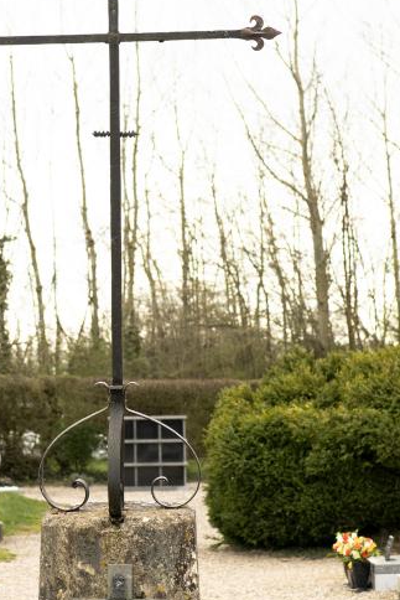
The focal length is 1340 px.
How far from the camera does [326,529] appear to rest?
1720 cm

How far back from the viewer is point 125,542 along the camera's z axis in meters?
5.83

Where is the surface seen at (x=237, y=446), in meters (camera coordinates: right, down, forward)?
(0.47, 1.86, 17.15)

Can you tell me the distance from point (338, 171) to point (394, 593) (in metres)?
16.7

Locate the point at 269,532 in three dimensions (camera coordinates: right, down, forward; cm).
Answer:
(88, 296, 1728)

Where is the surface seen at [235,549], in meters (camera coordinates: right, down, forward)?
(0.47, 3.31, 17.97)

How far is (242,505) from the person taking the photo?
1732cm

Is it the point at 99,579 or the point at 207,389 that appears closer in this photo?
the point at 99,579

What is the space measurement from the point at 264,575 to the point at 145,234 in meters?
19.0

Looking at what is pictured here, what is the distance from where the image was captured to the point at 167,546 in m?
5.88

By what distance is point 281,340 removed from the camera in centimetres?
3190

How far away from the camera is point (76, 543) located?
19.1ft

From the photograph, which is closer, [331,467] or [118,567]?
[118,567]

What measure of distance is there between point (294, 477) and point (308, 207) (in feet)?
41.8

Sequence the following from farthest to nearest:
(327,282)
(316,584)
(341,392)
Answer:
(327,282) > (341,392) > (316,584)

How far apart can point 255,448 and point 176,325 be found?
15.6 metres

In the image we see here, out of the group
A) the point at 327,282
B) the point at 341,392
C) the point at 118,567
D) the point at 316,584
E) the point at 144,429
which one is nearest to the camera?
the point at 118,567

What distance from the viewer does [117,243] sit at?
5.76m

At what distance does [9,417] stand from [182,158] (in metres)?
8.46

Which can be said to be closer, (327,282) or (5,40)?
(5,40)

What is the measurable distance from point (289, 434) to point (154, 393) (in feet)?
41.5

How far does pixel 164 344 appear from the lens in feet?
105

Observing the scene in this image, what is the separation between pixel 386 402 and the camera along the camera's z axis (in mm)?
16976
